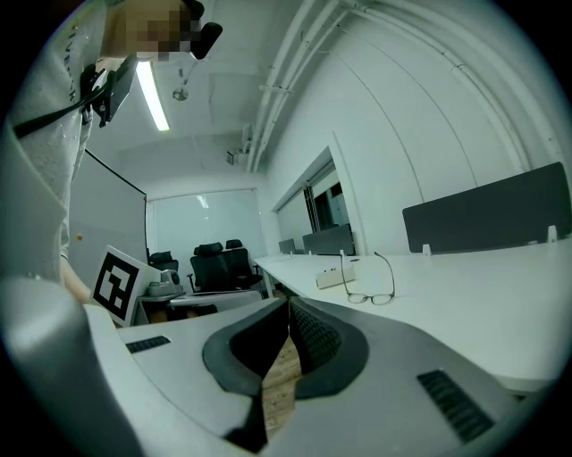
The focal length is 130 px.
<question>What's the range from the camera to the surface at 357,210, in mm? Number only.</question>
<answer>984</answer>
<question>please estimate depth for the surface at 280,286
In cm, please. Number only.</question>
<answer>308.6</answer>
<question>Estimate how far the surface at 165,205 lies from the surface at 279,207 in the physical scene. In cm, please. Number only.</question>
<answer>251.8</answer>
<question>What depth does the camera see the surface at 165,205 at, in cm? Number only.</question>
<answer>229.9</answer>
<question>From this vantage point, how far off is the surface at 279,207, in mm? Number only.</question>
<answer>2923</answer>
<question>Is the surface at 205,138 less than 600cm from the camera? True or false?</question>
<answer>True</answer>
